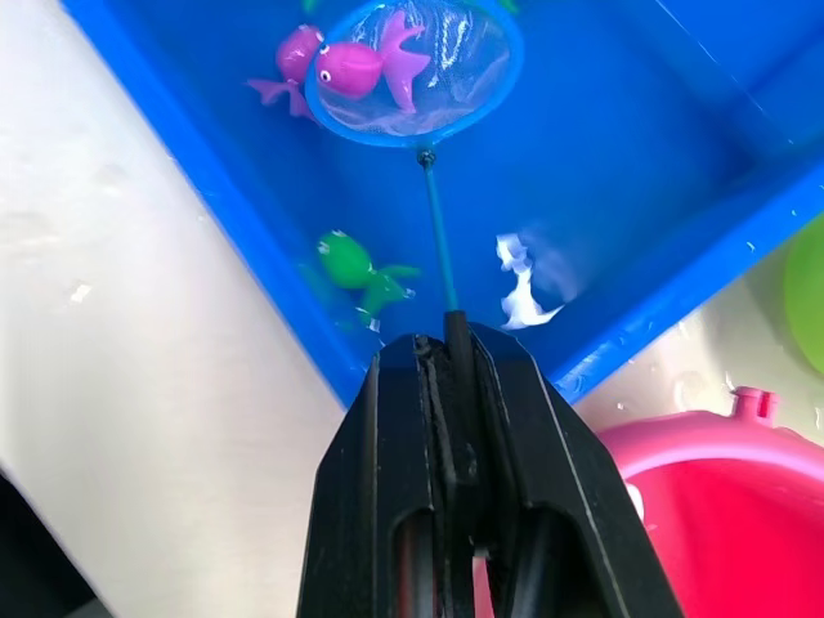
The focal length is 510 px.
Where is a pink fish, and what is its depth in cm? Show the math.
Location: (366, 71)
Endpoints: (333, 44), (426, 67)
Apparent size = sqrt((426 - 333)**2 + (67 - 44)**2) = 96 px
True size ~ 3.3 cm
Distance from the camera = focal length * true size / apparent size = 510 * 3.3 / 96 = 17.5 cm
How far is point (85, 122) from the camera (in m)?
0.238
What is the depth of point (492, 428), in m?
0.065
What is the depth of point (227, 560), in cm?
21.1
